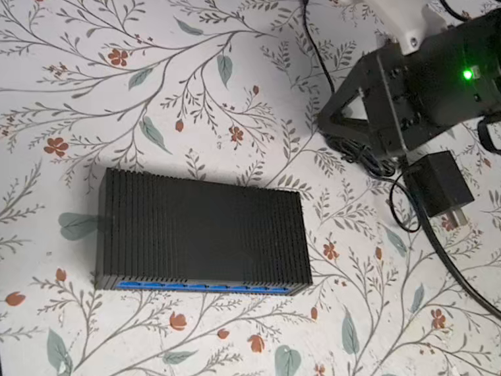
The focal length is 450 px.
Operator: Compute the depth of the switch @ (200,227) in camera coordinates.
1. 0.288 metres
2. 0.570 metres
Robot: 1
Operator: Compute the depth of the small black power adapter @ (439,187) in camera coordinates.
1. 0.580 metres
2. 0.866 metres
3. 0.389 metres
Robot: 3
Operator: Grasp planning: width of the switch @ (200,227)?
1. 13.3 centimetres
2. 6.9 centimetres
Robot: 2
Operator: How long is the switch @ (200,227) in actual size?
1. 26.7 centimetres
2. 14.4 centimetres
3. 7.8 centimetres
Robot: 2
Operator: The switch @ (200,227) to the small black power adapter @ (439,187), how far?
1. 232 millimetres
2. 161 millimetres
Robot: 1
